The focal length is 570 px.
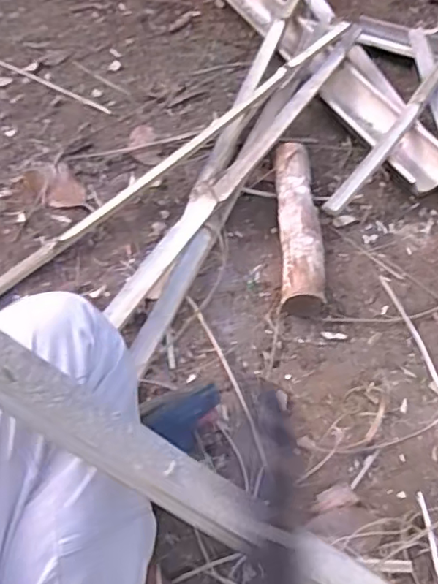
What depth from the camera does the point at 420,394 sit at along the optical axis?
0.731 meters

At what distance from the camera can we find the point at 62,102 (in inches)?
43.70

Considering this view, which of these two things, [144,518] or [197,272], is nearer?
[144,518]

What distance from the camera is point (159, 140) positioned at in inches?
40.83

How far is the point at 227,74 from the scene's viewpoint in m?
1.150

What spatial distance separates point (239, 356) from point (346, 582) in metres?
0.429

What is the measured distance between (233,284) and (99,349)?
1.117ft

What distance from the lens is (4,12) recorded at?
132.9 cm

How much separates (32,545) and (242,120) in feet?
2.395

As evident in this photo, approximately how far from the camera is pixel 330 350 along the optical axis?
77.9cm

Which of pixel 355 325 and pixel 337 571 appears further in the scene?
pixel 355 325

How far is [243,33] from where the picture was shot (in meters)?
1.246

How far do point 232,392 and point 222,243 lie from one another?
0.238 m

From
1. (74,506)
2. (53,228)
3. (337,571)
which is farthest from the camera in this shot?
(53,228)

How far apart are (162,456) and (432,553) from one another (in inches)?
17.04

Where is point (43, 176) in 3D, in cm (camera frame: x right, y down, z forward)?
(-28.3, -19.1, 97.0)

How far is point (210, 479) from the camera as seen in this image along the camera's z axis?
34.0cm

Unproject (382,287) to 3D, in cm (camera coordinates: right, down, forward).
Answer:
(24.6, -0.7, 82.8)

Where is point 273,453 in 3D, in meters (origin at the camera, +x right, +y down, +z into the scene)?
(0.070, 0.198, 0.699)

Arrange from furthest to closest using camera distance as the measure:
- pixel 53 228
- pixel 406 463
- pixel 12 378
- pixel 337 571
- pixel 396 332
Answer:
pixel 53 228 → pixel 396 332 → pixel 406 463 → pixel 337 571 → pixel 12 378

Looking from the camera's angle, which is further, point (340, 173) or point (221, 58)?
point (221, 58)

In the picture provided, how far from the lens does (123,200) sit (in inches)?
35.93

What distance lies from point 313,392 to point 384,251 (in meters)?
0.271
